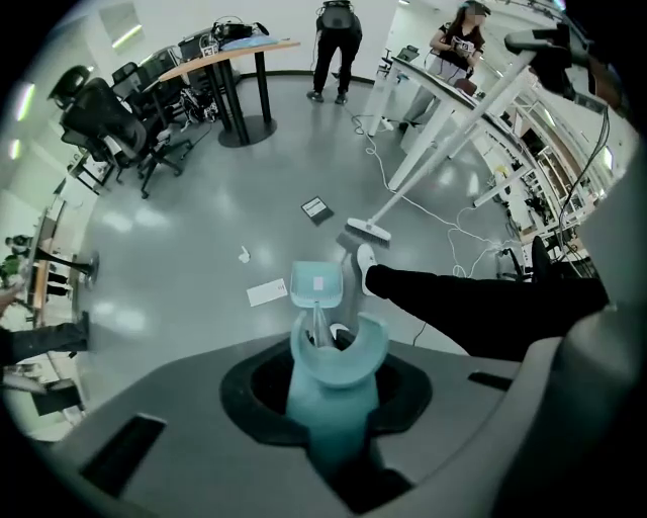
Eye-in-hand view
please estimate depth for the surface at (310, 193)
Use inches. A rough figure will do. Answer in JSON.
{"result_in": 39}
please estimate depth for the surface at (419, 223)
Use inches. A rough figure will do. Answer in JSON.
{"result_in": 41}
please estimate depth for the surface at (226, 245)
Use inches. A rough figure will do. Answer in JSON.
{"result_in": 33}
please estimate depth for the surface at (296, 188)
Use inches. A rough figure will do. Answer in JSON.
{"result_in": 39}
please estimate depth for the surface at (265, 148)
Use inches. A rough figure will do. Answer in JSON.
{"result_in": 43}
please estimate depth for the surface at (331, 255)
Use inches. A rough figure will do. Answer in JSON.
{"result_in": 35}
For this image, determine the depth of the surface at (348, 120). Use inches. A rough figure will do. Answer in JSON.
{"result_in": 52}
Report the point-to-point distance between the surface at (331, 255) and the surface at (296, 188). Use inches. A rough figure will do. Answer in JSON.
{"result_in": 21}
